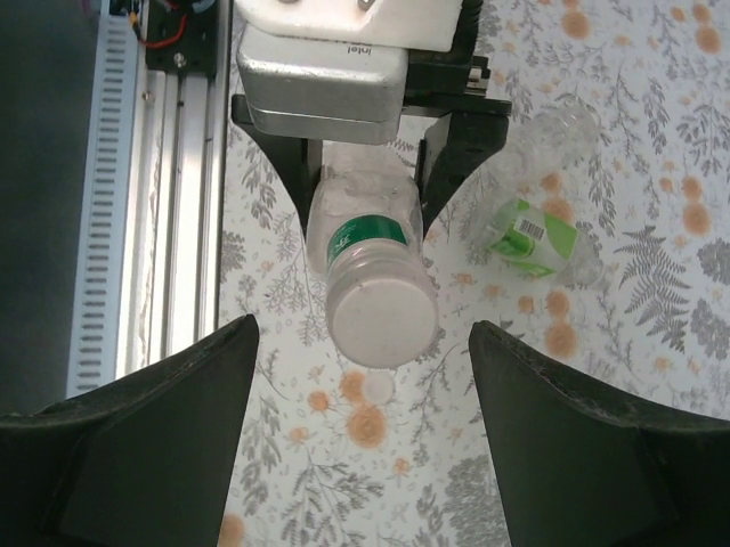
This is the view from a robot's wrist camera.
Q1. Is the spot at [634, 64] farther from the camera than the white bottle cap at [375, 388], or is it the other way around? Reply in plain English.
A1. Looks like the spot at [634, 64].

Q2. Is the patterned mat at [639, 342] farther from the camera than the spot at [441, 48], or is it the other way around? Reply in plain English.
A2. Looks like the patterned mat at [639, 342].

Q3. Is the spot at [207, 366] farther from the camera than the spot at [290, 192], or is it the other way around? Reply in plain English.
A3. Looks like the spot at [290, 192].

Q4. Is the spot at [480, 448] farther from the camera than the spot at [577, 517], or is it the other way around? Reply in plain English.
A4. Looks like the spot at [480, 448].

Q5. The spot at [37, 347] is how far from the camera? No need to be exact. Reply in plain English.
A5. Around 41 centimetres.

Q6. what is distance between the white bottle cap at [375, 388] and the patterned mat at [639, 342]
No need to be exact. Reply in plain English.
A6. Roughly 32 centimetres.

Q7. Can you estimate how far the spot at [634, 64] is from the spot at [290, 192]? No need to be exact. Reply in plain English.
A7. Straight line: 58 centimetres.

